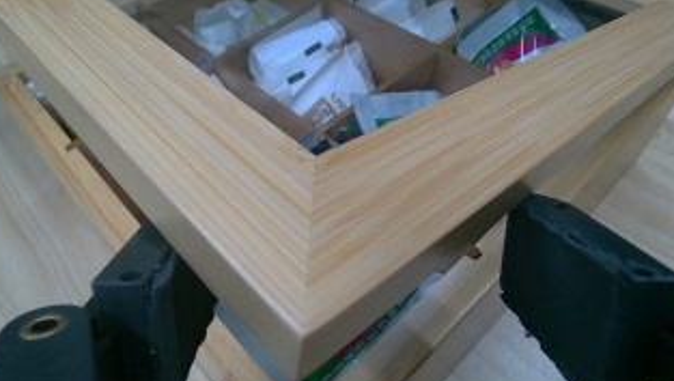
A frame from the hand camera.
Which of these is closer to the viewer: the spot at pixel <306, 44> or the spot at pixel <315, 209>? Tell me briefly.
Pretty sure it's the spot at pixel <315, 209>.

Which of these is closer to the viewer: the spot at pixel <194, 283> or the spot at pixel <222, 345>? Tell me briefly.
Pretty sure it's the spot at pixel <194, 283>.

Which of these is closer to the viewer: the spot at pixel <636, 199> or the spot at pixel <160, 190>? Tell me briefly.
Pretty sure it's the spot at pixel <160, 190>.

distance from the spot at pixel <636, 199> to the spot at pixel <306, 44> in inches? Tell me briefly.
Roughly 7.1 inches in a straight line.

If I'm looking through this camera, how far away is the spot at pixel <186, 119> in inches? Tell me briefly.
Maybe 3.3 inches.

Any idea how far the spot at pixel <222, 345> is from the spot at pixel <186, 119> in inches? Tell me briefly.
Approximately 2.8 inches.

